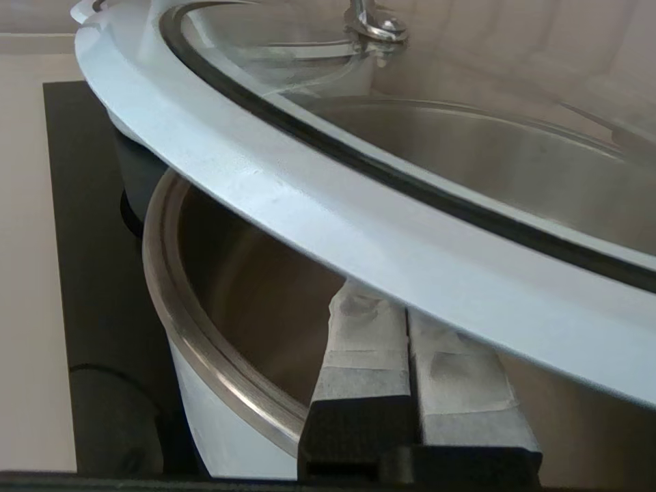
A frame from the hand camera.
Prompt: What's the camera's distance to the surface at [1, 235]? (Unit: inches)
Response: 14.0 inches

Prompt: What's the camera's distance to the surface at [167, 259]? (Unit: inches)
Response: 6.5 inches

Prompt: What's the camera's distance to the surface at [94, 367]? (Unit: inches)
Response: 10.1 inches

Prompt: What's the camera's distance to the surface at [81, 380]? (Unit: inches)
Response: 9.8 inches

Prompt: What's the camera's distance to the surface at [35, 145]? (Unit: inches)
Response: 19.2 inches

